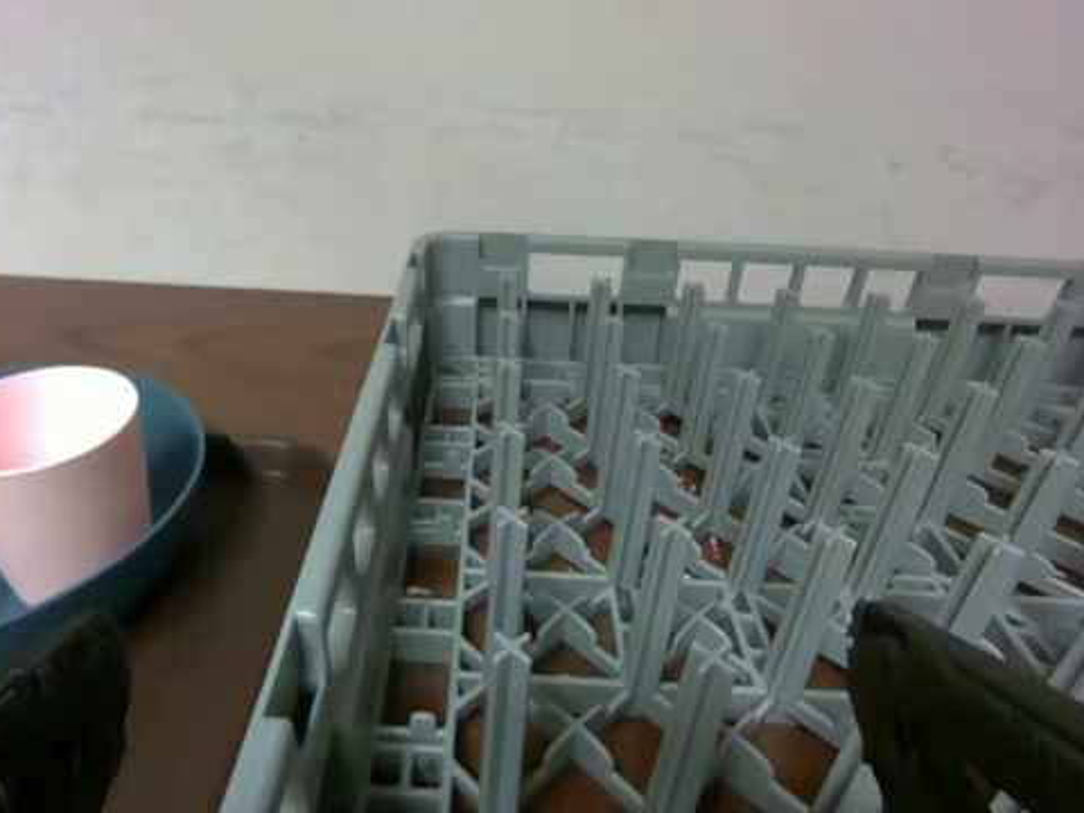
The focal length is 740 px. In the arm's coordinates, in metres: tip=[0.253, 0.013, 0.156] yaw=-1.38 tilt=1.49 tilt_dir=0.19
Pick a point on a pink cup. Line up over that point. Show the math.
Pink cup: pixel (68, 527)
Where the gripper would land: below the image
Gap right in the image: about -0.151 m
Gap up in the image: about 0.149 m
Image right, in the arm's axes = (cos(yaw), sin(yaw)) = (cos(-1.38), sin(-1.38)) = (0.190, -0.982)
Image up, in the arm's axes = (-sin(yaw), cos(yaw)) = (0.982, 0.190)
Move = gap right * image right + gap up * image up = -0.151 * (0.190, -0.982) + 0.149 * (0.982, 0.190) = (0.118, 0.177) m
Goal = tip + move = (0.253, 0.013) + (0.118, 0.177) = (0.371, 0.190) m
Distance to move = sqrt(0.118^2 + 0.177^2) = 0.213 m
Lined up before moving (within 0.02 m)? 0.213 >= 0.02, so no
